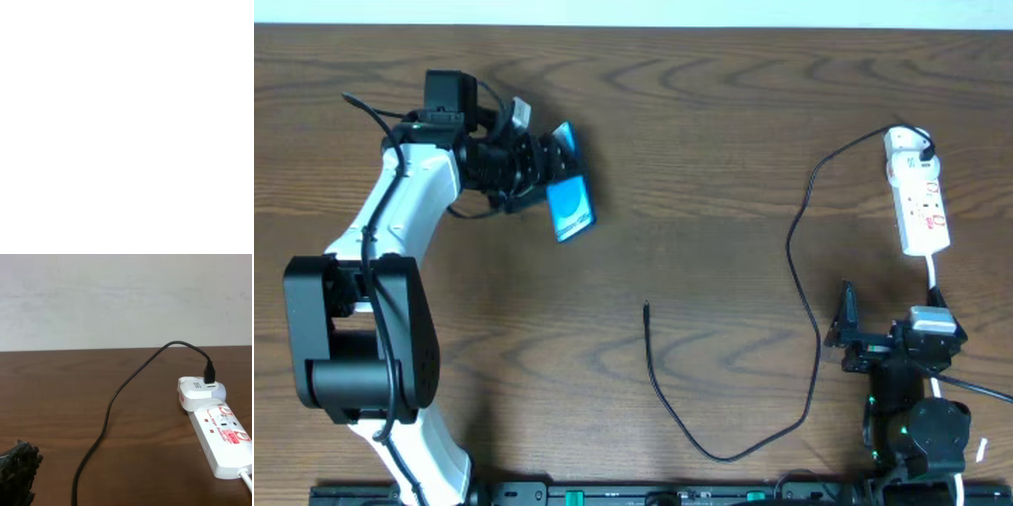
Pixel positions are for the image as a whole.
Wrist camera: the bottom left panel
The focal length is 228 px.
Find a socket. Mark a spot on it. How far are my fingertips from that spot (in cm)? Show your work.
Where the fingertips would meet: at (143, 462), depth ~ 9.5 cm
Socket: at (223, 432), depth ~ 31.0 cm
Ahead = object depth - fingertip depth = 31.0 - 9.5 = 21.5 cm
Right of the fingertips ~ 10.9 cm
Down from the fingertips ~ 3.8 cm
Straight-line distance = sqrt(ahead**2 + right**2 + down**2) = sqrt(21.5**2 + 10.9**2 + 3.8**2) = 24.4 cm
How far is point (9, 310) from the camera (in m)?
0.549
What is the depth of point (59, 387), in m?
0.448
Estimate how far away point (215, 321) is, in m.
0.615
